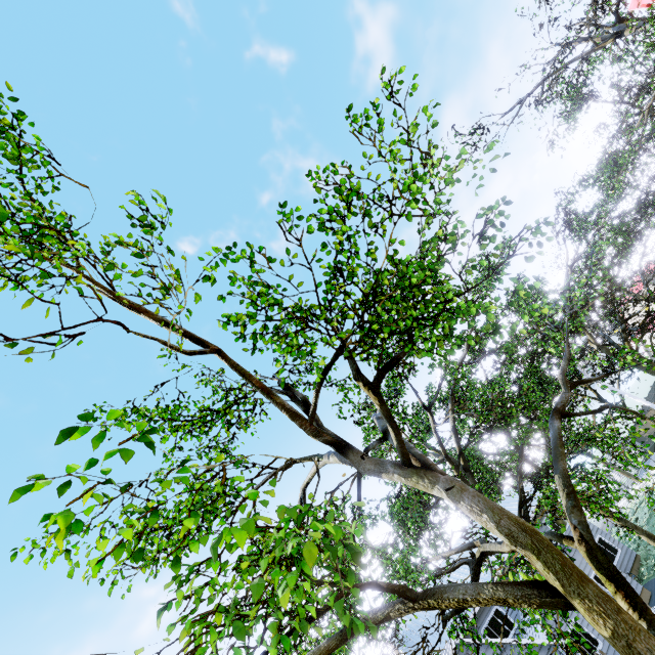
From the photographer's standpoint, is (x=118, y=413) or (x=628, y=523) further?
(x=628, y=523)

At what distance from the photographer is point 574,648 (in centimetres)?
647

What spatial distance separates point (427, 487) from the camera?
5.32 meters

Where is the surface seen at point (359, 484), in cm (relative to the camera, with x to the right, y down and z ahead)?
(75, 367, 765)

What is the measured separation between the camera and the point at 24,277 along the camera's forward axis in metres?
6.07

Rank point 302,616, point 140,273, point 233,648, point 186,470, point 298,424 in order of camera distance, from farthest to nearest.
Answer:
point 298,424
point 140,273
point 302,616
point 233,648
point 186,470

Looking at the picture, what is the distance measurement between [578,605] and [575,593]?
0.44 feet

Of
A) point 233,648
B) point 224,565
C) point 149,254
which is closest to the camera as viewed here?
point 233,648

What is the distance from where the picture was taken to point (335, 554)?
5.92 feet

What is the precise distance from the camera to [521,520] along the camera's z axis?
4.64 m

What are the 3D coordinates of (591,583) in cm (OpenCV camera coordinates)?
(315, 307, 392)

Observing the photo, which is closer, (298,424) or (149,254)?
(149,254)

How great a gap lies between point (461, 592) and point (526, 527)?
1348 mm

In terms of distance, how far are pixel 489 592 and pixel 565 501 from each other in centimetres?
178

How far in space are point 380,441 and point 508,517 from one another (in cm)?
301

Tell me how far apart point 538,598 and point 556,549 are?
0.63m

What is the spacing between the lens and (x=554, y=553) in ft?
13.8

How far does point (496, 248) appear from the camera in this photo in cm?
536

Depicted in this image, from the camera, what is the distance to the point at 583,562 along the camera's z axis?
20.1m

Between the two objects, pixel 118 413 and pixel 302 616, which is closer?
pixel 118 413

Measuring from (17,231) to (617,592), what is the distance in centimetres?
1097

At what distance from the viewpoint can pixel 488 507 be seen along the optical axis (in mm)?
4762

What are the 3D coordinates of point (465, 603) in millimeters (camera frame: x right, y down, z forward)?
(1947, 3902, 4633)
